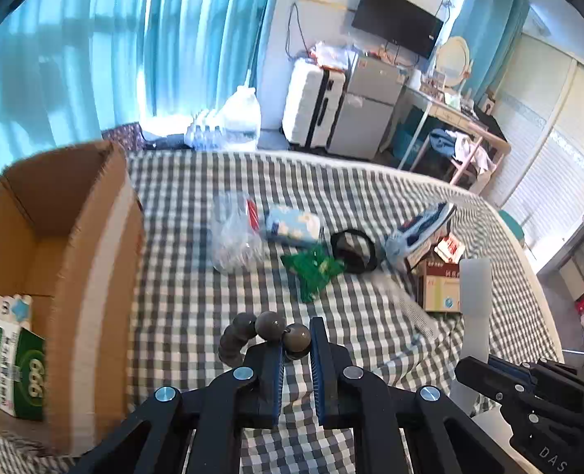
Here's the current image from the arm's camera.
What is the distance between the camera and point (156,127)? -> around 1.60 metres
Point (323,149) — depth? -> around 1.77 metres
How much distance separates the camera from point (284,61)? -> around 1.54 metres
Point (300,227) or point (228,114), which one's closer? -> point (300,227)
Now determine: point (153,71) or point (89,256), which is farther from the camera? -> point (153,71)
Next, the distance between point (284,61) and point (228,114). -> around 0.68 metres
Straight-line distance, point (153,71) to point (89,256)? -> around 2.00 metres
